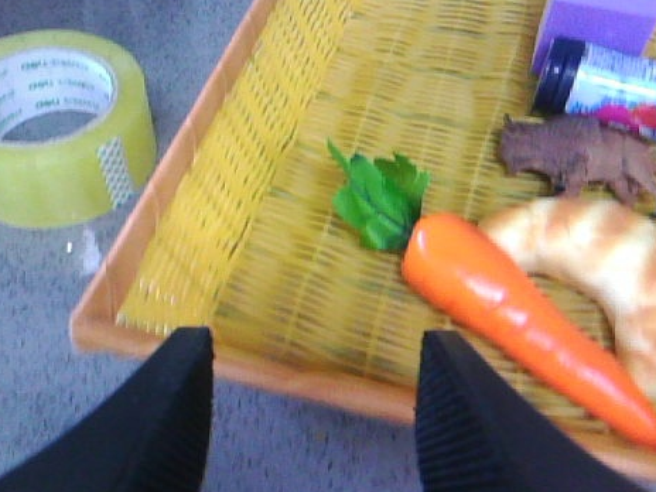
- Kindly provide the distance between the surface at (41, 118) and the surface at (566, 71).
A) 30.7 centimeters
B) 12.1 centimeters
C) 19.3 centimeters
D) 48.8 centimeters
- A
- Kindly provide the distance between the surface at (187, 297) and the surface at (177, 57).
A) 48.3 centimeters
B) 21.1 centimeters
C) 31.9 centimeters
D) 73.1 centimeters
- B
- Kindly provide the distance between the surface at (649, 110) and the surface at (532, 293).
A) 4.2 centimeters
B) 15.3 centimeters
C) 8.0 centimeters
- B
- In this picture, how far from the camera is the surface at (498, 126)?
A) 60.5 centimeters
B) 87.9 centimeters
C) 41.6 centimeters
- C
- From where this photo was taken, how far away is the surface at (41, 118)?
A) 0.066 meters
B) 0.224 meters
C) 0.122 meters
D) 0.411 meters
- D
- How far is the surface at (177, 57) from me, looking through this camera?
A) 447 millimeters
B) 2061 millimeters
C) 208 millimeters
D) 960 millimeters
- A
